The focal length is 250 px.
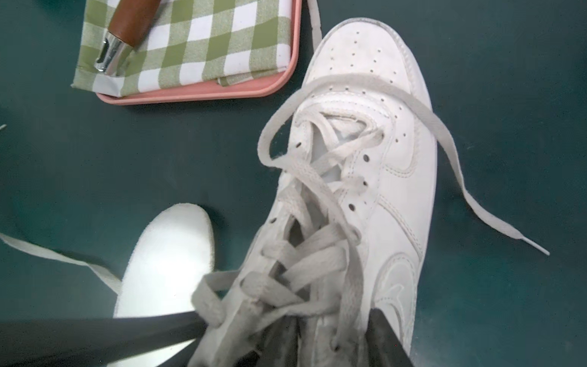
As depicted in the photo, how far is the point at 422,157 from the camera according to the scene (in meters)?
0.132

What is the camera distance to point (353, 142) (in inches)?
4.79

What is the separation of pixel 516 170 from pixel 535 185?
1.5 centimetres

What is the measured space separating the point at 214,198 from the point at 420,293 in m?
0.184

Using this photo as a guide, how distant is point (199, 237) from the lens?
22.5 centimetres

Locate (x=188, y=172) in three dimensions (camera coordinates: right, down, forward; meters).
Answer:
(-0.096, -0.009, 0.253)

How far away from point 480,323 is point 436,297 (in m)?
0.030

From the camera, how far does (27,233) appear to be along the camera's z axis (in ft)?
1.026

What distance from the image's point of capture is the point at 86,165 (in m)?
0.300

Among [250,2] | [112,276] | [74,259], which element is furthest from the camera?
[74,259]

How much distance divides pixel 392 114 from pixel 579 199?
0.140 m

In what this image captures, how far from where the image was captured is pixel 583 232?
14.0cm

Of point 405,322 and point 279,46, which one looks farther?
point 279,46

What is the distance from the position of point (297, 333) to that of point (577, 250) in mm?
187

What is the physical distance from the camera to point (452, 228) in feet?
0.549

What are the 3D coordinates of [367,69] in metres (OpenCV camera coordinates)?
(0.045, -0.063, 0.147)

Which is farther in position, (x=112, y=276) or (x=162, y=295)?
(x=112, y=276)

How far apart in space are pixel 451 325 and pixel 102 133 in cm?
36.7

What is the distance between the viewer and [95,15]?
287 mm

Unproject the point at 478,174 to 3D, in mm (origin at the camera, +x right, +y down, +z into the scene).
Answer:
(133, -6, 166)

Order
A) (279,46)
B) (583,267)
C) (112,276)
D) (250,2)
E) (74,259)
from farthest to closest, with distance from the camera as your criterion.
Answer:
(74,259), (112,276), (250,2), (279,46), (583,267)

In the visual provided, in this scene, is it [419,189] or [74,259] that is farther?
[74,259]

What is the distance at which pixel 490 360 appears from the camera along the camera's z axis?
0.489 ft
